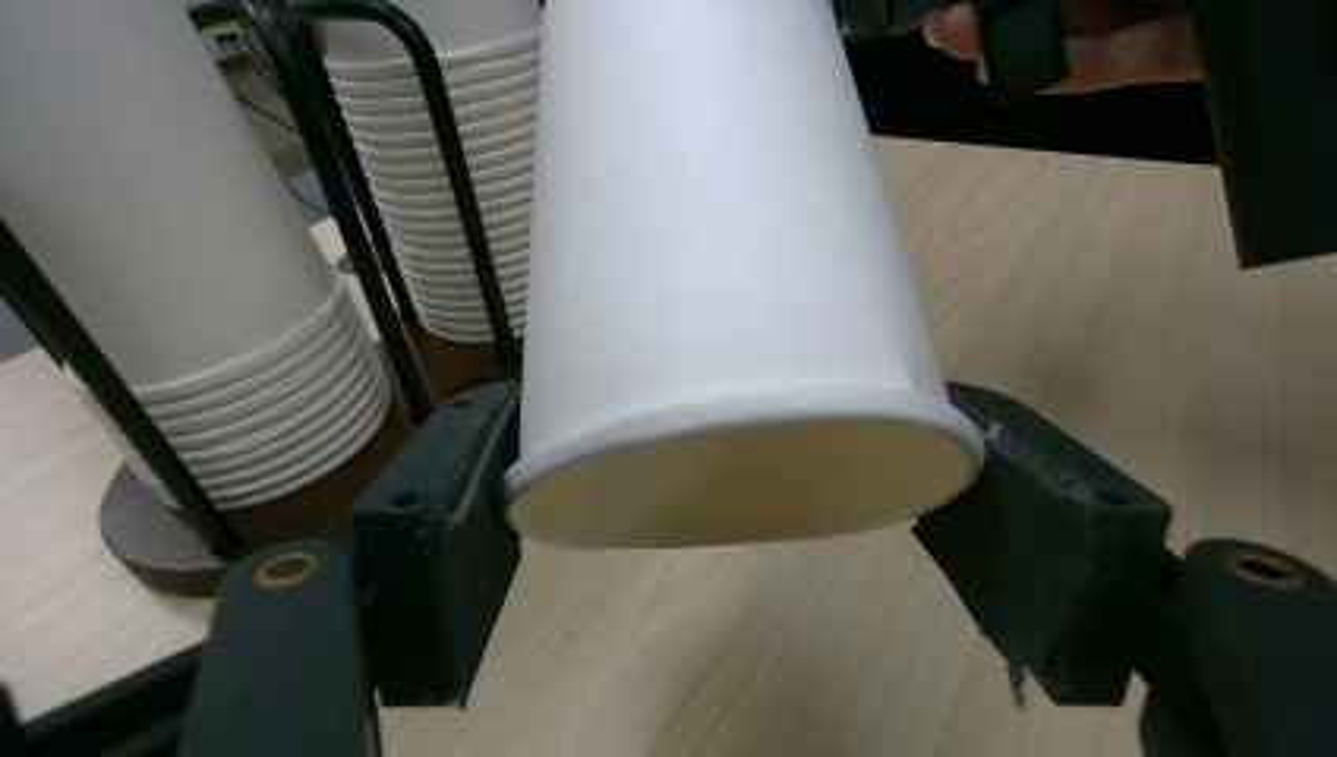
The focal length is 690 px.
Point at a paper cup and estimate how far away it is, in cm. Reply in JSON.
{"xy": [739, 417], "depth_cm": 6.0}
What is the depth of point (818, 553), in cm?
17.9
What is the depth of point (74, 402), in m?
0.277
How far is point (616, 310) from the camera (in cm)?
7.0
